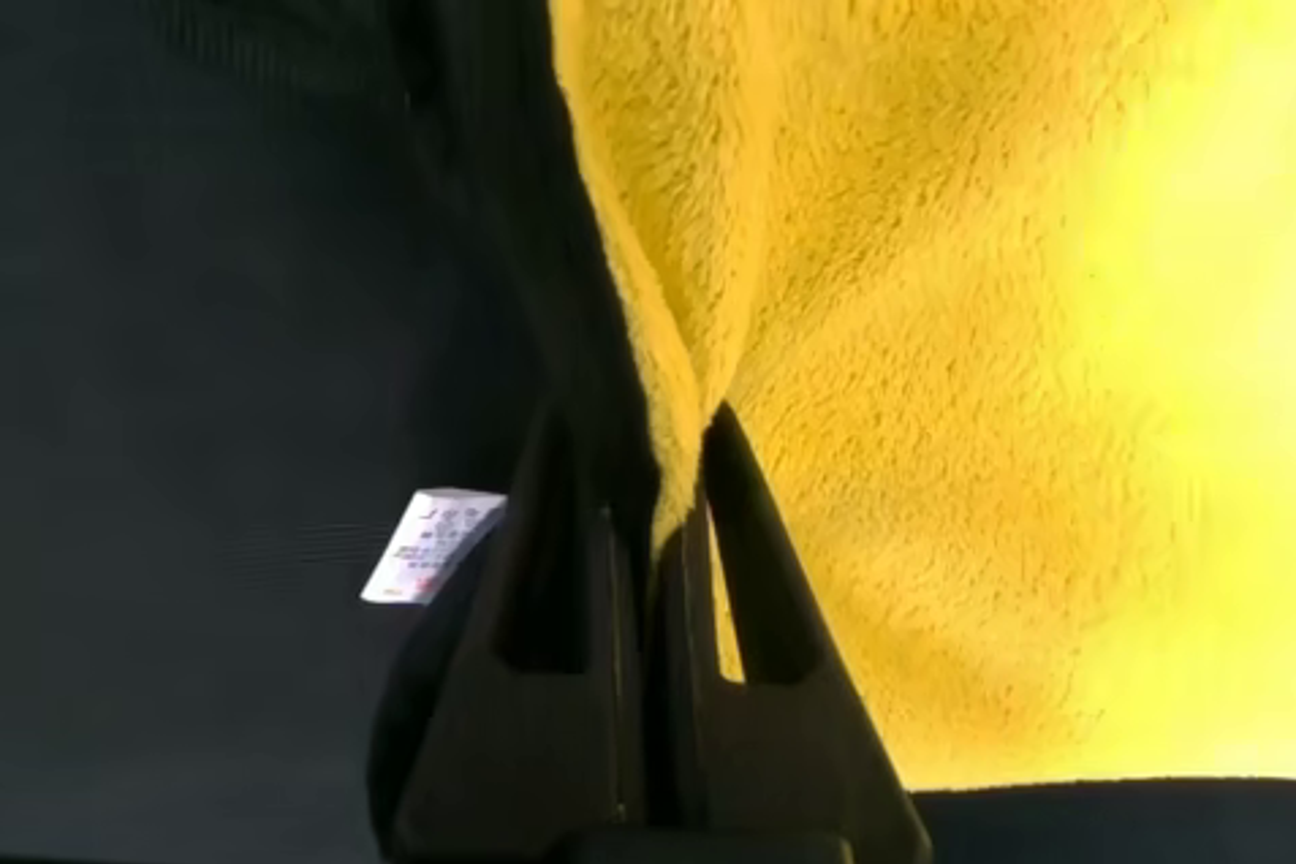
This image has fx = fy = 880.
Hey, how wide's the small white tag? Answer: 11 millimetres.
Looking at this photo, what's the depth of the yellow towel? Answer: 125 millimetres.
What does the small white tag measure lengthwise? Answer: 21 millimetres.
